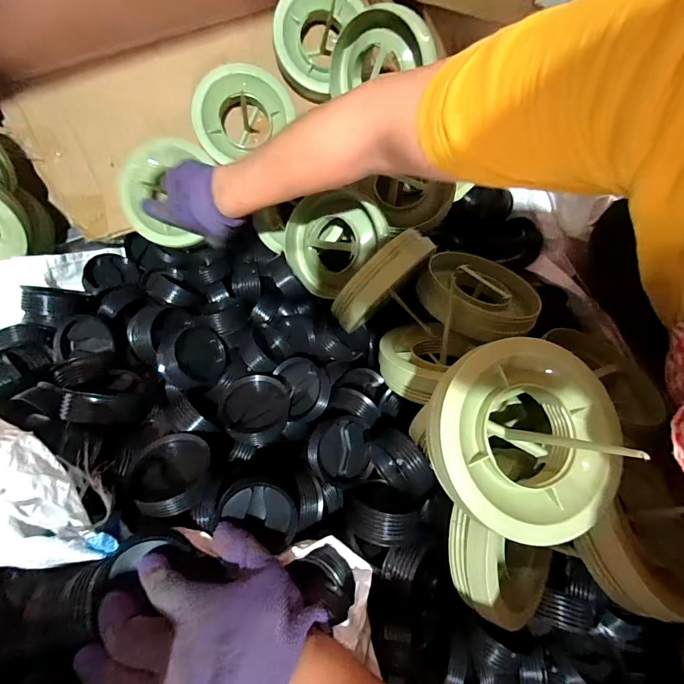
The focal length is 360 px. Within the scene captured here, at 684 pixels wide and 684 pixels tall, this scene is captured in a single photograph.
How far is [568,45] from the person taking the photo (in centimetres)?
16.7

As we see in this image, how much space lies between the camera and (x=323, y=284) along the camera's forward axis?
483 mm

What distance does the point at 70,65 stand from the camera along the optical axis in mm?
469

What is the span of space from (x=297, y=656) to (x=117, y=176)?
0.578 meters

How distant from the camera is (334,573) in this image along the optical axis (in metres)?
0.313

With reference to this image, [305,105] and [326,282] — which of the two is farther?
[305,105]

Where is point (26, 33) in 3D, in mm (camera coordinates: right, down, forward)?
(-393, -384, 452)

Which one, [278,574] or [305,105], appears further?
[305,105]

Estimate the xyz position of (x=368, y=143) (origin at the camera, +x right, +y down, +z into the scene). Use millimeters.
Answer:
(21, -157, 287)

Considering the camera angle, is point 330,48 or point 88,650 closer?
point 88,650

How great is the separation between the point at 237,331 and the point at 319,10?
443 millimetres

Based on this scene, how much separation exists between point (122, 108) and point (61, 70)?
0.242 feet

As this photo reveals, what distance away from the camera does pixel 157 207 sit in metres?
0.450

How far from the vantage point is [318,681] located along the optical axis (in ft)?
0.764

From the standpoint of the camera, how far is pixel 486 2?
0.416m

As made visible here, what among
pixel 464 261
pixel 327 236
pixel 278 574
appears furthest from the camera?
pixel 327 236

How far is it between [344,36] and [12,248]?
1.573ft

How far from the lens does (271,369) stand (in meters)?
0.412

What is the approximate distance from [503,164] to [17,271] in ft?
1.790

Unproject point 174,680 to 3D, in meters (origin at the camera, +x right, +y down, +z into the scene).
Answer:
(-0.103, 0.208, 0.224)

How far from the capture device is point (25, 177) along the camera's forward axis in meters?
0.486

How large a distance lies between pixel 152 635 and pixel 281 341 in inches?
11.74

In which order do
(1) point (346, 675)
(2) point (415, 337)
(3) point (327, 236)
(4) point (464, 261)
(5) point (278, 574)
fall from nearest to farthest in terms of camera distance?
(1) point (346, 675) < (5) point (278, 574) < (2) point (415, 337) < (4) point (464, 261) < (3) point (327, 236)
